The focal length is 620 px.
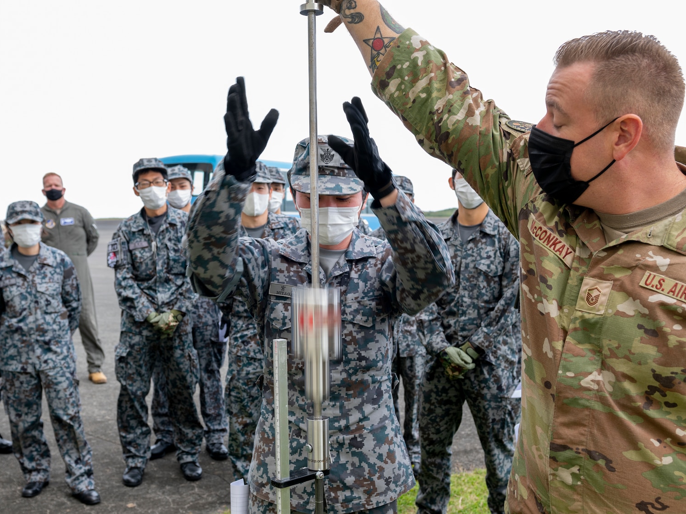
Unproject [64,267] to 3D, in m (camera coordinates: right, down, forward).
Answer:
(-2.22, 0.08, 4.89)

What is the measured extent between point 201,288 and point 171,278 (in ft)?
9.79

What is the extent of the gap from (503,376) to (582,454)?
2.38m

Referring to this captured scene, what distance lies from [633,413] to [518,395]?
2529 millimetres

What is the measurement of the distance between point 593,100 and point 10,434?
5.97m

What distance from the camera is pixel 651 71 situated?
1465 millimetres

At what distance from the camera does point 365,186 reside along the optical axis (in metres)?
2.14

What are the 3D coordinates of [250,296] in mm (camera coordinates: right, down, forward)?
(-362, 156, 2421)

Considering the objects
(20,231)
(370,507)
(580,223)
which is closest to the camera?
(580,223)

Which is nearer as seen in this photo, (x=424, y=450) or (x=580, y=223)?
(x=580, y=223)

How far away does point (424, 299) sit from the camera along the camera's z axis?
7.15 ft

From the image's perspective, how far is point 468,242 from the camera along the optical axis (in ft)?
13.5

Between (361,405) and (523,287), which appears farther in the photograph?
(361,405)

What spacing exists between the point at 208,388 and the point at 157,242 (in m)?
1.35

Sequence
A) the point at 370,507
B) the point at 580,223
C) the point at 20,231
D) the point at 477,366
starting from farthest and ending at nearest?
the point at 20,231, the point at 477,366, the point at 370,507, the point at 580,223

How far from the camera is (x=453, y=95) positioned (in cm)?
178

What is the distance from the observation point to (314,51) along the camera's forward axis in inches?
63.5

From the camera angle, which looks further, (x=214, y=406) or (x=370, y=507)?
(x=214, y=406)

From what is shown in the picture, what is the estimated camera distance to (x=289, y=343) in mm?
2393

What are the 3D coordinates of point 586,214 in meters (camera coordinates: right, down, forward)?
(0.64, -0.11, 1.63)

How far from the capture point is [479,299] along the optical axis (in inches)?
160

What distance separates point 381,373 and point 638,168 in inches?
50.4

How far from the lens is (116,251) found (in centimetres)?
512
